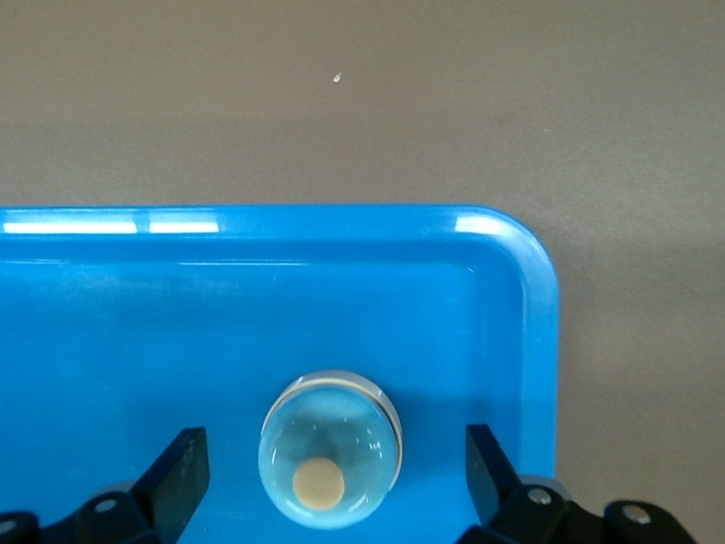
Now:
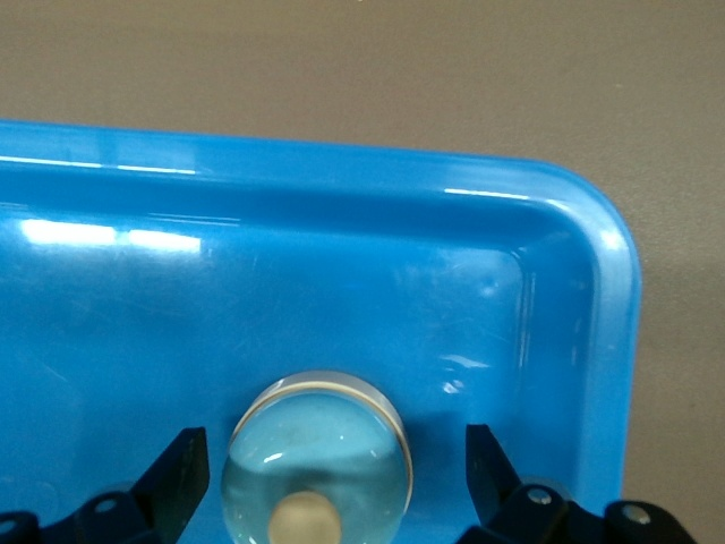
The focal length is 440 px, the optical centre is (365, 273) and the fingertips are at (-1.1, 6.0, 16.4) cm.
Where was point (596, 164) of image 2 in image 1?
[533, 193]
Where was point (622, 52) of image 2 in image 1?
[547, 103]
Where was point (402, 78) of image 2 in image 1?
[374, 139]
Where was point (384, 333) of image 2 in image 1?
[374, 337]
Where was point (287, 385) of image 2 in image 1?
[304, 382]
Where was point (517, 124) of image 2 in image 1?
[467, 167]
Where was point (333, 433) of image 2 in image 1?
[339, 417]
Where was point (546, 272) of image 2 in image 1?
[494, 284]
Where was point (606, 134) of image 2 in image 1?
[539, 169]
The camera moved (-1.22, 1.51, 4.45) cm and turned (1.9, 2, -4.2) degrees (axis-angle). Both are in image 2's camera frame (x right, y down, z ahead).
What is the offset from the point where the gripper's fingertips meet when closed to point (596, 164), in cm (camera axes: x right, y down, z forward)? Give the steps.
Match in image 1: (533, 193)
Lens distortion: small
Corrected for the turn = (533, 193) rotated by (-1.9, -2, 4.2) degrees = (520, 221)
Parallax in x = 520 - 596 = -76 px
Pixels from centre = 520 - 365 = 155 px
Depth = (focal length * move right - pixels from centre * move ahead) / parallax = (440 * (-1.22) - 155 * 4.45) / (-76) = (-536.8 - 689.75) / (-76) = -1226.55 / (-76) = 16.1 cm
Right of the camera = (x - centre x) * depth / focal length = (596 - 365) * 16.1 / 440 = 8.5 cm
Down from the camera = (y - centre y) * depth / focal length = (164 - 273) * 16.1 / 440 = -4.0 cm
From the fingertips = (right, down, depth) - fingertips = (8.5, -4.0, 16.1) - (-1.1, 6.0, 16.4) = (9.6, -10.0, -0.3) cm
Between the fingers? no
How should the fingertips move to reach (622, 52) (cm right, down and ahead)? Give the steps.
Match in image 1: (547, 103)
Lens distortion: small
Corrected for the turn = (547, 103) rotated by (-1.9, -2, 4.2) degrees = (538, 135)
Parallax in x = 538 - 622 = -84 px
Pixels from centre = 538 - 365 = 173 px
Depth = (focal length * move right - pixels from centre * move ahead) / parallax = (440 * (-1.22) - 173 * 4.45) / (-84) = (-536.8 - 769.85) / (-84) = -1306.65 / (-84) = 15.6 cm
Right of the camera ≈ 9.3 cm
Down from the camera ≈ -7.9 cm
From the fingertips = (right, down, depth) - fingertips = (9.3, -7.9, 15.6) - (-1.1, 6.0, 16.4) = (10.4, -13.9, -0.8) cm
Between the fingers? no
